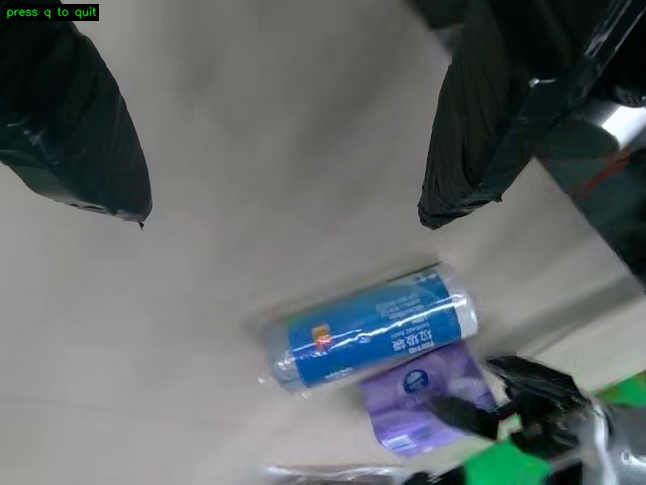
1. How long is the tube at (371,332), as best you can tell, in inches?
6.0
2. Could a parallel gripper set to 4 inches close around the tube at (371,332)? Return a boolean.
True
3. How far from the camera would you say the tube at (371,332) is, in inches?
10.8
